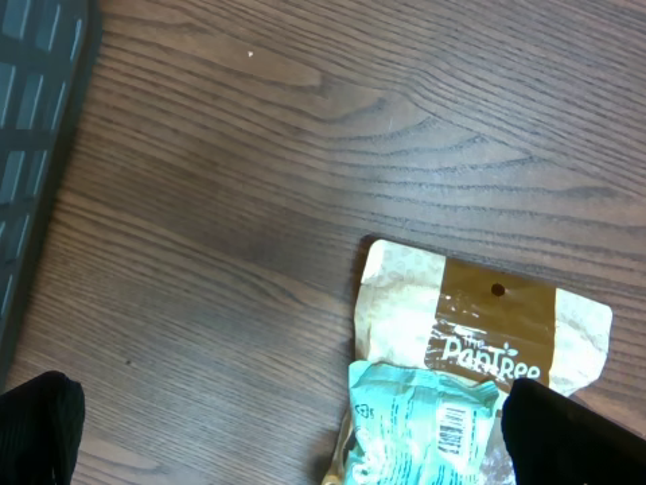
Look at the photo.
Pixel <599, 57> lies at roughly 25.8 centimetres from the camera.
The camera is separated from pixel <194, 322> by 28.1 centimetres.
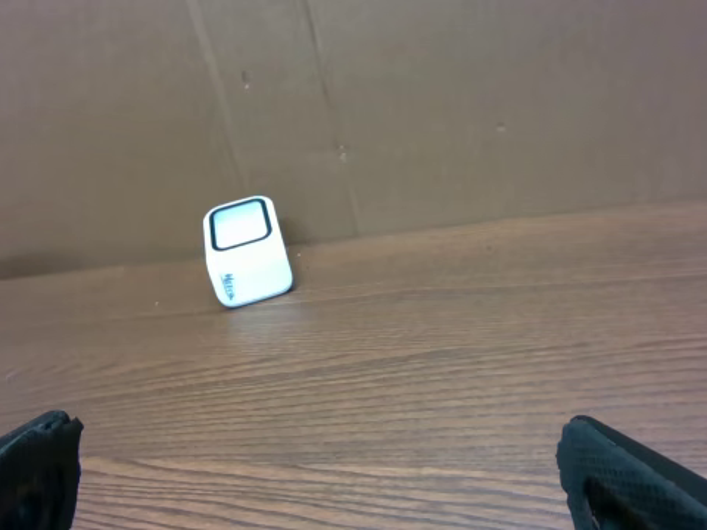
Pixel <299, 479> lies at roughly 31.7 centimetres from the camera.
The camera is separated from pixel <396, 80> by 55.7 centimetres.
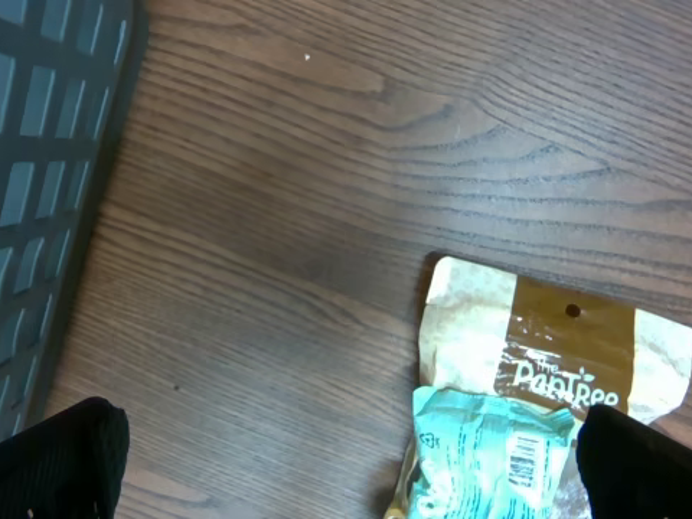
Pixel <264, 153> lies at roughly 26.9 centimetres from the camera.
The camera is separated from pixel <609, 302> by 25.6 centimetres.
